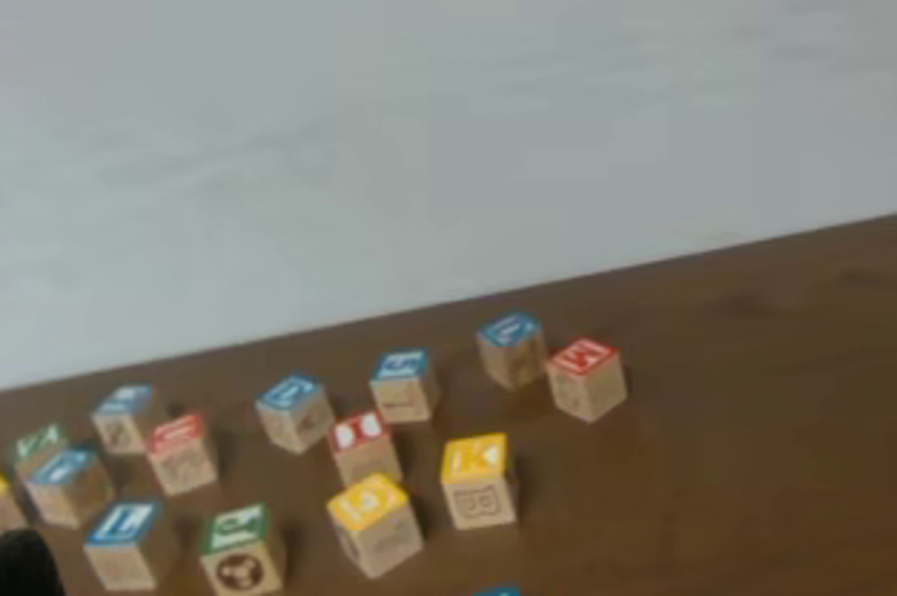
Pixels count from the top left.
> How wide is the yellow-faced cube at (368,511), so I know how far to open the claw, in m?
My estimate is 0.034 meters.
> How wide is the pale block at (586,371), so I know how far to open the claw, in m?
My estimate is 0.042 meters.
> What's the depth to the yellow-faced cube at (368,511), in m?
Its depth is about 0.422 meters.
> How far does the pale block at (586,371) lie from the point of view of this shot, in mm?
About 488 millimeters from the camera.
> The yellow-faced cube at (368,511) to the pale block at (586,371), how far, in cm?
It's about 13.5 centimeters.
